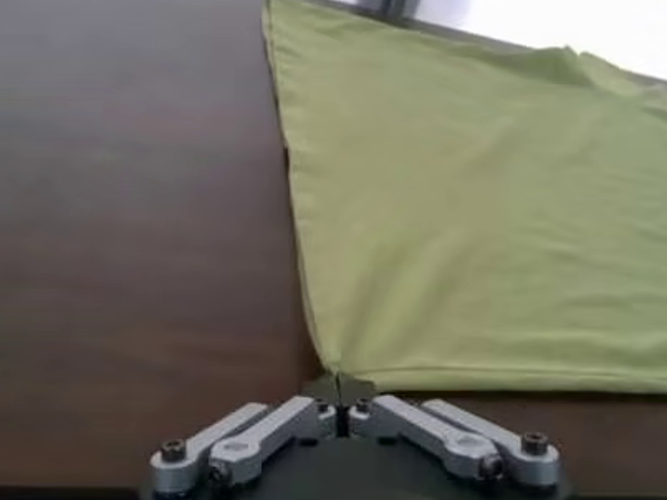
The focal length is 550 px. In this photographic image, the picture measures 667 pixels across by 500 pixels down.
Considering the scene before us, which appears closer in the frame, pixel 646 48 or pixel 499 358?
pixel 499 358

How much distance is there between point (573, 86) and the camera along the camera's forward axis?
2.016 feet

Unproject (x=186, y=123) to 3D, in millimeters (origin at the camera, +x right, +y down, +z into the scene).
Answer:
(-101, -87, 372)

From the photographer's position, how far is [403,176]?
387 millimetres

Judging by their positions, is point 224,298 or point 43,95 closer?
point 224,298

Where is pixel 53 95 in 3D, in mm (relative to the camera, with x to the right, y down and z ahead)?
(-186, -103, 357)

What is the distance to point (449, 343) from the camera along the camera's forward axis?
0.927 feet

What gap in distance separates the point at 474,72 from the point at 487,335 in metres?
0.361

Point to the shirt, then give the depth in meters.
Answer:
[530,234], 0.375 meters

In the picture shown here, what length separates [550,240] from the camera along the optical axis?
377 millimetres

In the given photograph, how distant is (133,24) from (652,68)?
0.861m

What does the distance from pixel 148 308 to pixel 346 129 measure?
0.223 metres

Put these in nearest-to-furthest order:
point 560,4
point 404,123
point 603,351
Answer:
1. point 603,351
2. point 404,123
3. point 560,4

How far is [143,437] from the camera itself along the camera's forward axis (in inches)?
8.21

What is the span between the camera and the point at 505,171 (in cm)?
43.2

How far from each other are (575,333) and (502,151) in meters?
0.194

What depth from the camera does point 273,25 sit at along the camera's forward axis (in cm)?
52.6

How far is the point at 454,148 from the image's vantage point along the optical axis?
43.6cm
